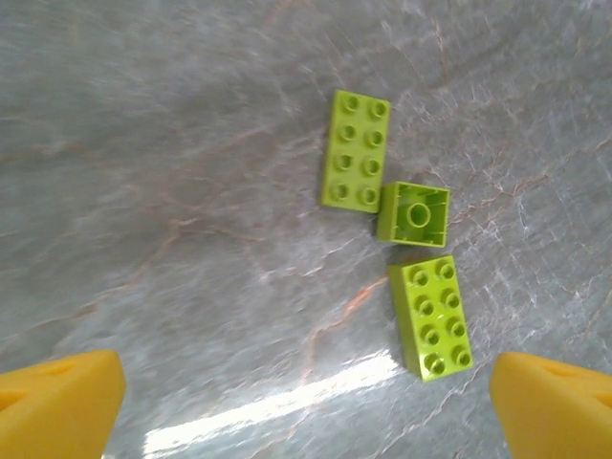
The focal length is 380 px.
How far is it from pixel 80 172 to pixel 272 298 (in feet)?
0.374

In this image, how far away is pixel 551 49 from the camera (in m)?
0.250

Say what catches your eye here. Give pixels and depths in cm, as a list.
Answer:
- small square brick (414,212): 20.5 cm

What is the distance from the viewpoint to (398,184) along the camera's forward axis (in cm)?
19.5

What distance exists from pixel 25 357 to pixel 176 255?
8.2 cm

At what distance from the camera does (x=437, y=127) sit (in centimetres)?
22.8

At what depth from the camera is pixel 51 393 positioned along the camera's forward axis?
6.9 centimetres

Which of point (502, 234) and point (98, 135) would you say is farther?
point (502, 234)

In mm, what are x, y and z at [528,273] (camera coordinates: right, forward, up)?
(146, 240, -28)

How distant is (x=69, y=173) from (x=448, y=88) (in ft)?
0.713

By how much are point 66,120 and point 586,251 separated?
32.2 cm

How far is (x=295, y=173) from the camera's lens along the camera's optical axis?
0.678ft

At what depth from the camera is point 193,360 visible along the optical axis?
0.191m

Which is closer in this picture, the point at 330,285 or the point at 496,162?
the point at 330,285

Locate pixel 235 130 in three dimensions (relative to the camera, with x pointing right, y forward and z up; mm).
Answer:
(-35, 200, 53)

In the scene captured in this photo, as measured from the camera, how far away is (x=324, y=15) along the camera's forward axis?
0.700 feet

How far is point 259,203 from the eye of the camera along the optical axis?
20.2cm
